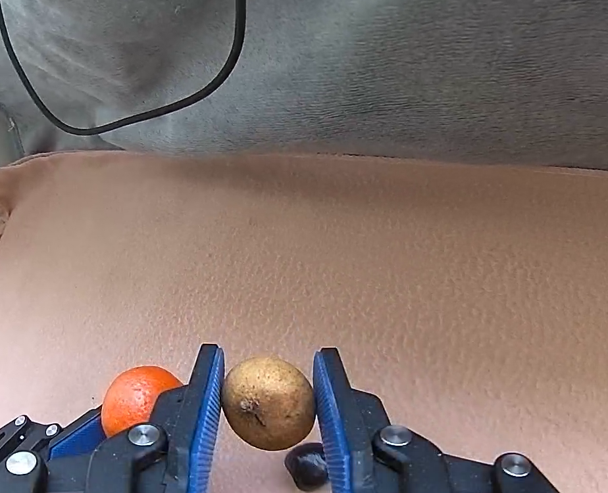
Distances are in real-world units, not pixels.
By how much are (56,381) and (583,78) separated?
0.36m

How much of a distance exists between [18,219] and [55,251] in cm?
9.2

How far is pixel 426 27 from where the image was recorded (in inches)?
4.72

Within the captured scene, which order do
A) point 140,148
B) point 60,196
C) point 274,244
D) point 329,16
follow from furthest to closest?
point 60,196 → point 140,148 → point 274,244 → point 329,16

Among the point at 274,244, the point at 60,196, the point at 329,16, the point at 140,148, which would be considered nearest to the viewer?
the point at 329,16

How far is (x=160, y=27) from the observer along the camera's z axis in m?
0.16

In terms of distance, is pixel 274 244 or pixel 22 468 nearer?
pixel 22 468

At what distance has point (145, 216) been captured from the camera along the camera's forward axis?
27.7 centimetres

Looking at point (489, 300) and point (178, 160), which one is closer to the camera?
point (489, 300)

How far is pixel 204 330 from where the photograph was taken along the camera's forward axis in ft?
0.75

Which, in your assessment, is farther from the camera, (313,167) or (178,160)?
(178,160)

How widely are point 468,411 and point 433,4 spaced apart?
16.8 centimetres

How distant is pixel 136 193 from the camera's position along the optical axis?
11.37 inches

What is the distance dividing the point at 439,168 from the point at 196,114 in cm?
13.9

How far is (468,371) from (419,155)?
0.11 m

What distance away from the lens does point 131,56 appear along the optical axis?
184 millimetres

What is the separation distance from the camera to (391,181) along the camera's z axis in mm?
222

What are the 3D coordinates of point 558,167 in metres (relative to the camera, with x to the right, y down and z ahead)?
(0.133, -0.041, 0.178)

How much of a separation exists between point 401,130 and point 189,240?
0.15 m

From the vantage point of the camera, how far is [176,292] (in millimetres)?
244

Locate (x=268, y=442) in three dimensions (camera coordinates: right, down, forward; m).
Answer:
(-0.009, 0.057, 0.107)

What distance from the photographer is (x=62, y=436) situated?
0.14 metres

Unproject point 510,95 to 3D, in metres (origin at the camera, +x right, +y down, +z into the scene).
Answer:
(0.081, -0.058, 0.135)
